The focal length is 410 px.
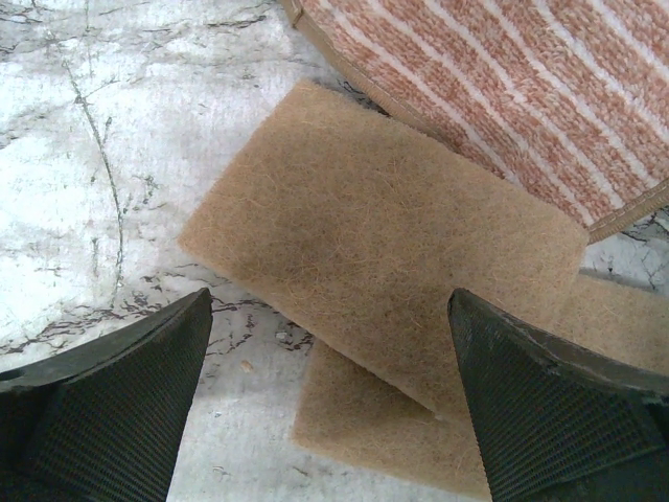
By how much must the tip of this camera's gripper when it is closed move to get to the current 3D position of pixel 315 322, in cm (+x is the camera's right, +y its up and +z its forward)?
(-0.3, -0.9, 1.2)

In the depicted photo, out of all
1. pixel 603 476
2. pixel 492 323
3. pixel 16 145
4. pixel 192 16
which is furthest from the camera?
pixel 192 16

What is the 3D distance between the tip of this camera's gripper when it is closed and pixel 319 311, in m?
0.014

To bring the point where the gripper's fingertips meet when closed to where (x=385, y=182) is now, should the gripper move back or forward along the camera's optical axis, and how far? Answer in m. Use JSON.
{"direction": "forward", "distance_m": 0.026}

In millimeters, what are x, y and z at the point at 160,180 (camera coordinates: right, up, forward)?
(-81, 34, 189)

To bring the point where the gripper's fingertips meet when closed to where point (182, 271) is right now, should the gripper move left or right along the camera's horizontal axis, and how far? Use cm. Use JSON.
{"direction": "left", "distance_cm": 6.2}

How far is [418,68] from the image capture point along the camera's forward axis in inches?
6.62

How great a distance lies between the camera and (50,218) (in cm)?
18.1

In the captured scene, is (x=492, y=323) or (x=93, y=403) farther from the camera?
(x=492, y=323)

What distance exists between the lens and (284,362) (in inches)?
6.81

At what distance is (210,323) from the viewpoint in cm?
15.1

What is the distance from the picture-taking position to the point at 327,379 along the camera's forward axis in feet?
0.540

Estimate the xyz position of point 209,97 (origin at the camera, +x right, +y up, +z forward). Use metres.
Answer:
(-0.063, 0.077, 0.201)

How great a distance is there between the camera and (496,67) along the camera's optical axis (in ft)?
0.571

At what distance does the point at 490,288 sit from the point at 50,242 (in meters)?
0.189

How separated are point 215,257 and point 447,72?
4.85 inches

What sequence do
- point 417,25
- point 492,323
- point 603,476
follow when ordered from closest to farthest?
point 603,476 < point 492,323 < point 417,25

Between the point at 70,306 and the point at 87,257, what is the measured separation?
2.2cm

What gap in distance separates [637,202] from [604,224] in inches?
0.57

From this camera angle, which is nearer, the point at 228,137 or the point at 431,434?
the point at 431,434

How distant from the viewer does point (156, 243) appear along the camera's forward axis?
18.1 centimetres

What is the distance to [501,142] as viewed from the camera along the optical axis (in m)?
0.186

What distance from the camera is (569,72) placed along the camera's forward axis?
166 millimetres

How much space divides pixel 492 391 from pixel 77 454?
0.315 ft

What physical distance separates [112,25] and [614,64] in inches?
9.14

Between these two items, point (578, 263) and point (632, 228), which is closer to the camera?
point (578, 263)

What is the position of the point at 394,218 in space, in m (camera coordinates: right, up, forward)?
(0.024, 0.015, 0.171)
